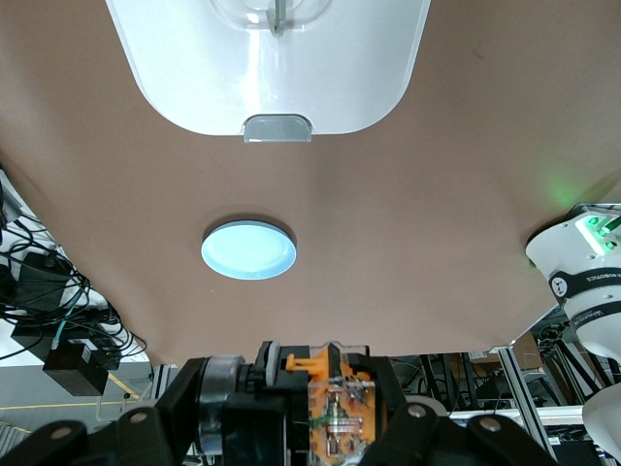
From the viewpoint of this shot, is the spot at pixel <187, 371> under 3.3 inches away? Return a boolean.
False
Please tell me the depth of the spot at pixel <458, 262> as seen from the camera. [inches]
Depth: 33.4 inches.
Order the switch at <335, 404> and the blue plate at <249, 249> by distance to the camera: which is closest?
It looks like the switch is nearer.
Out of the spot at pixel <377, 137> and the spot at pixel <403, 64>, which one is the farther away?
The spot at pixel <377, 137>, I'd say.
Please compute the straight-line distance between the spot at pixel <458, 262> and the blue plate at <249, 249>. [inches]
I get 18.4 inches.
